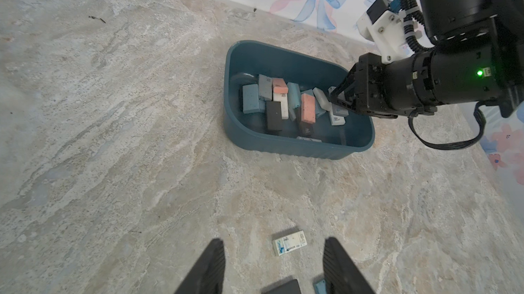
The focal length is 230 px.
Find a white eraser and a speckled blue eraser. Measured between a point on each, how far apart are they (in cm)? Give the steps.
White eraser: at (286, 244), depth: about 29.0 cm
Speckled blue eraser: at (251, 92), depth: about 36.5 cm
Difference across the image: about 19.0 cm
Depth difference = 36.5 - 29.0 = 7.5 cm
Total distance = sqrt(difference across the image^2 + depth difference^2) = sqrt(19.0^2 + 7.5^2) = 20.4 cm
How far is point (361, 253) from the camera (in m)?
0.335
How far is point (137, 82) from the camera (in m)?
0.332
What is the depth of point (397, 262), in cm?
34.9
